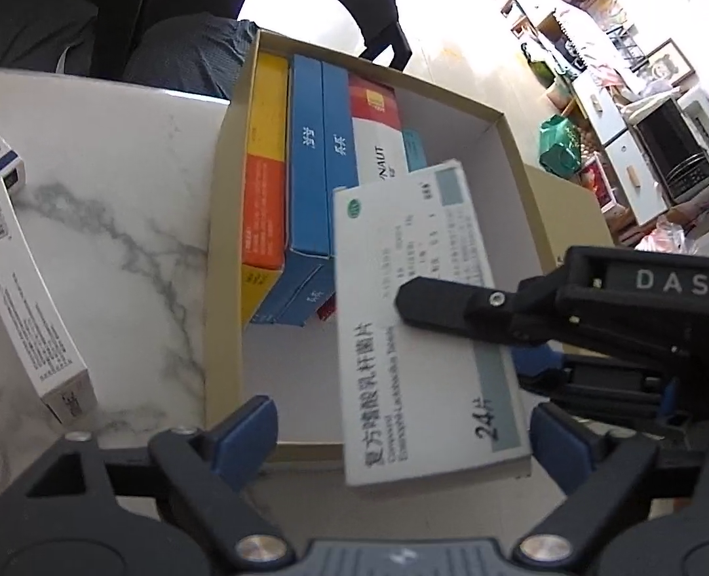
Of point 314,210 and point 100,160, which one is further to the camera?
point 100,160

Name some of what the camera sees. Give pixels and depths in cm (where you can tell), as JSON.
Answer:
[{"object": "long white box", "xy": [27, 294], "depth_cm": 20.7}, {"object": "open cardboard box", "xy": [224, 255]}, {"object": "marble table", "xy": [126, 229], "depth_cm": 33.3}]

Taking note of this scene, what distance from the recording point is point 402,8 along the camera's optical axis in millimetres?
2242

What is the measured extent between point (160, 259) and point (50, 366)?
5.88 inches

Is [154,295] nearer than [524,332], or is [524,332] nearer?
[524,332]

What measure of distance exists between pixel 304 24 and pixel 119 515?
2.004m

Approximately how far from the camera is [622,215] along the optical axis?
2.051 m

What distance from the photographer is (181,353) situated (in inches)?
12.46

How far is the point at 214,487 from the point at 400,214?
0.479 ft

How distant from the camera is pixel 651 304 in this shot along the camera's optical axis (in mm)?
104

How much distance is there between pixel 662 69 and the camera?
2059mm

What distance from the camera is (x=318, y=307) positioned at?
0.339 metres

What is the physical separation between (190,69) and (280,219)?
0.705 meters

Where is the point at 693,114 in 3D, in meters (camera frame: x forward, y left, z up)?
(1.677, -1.474, 0.785)

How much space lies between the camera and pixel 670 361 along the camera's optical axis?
12.0 cm

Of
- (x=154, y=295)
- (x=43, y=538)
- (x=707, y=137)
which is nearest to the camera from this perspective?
(x=43, y=538)

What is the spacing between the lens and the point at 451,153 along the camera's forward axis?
462mm

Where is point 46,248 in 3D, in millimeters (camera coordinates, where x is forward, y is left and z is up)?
(296, 220, 28)
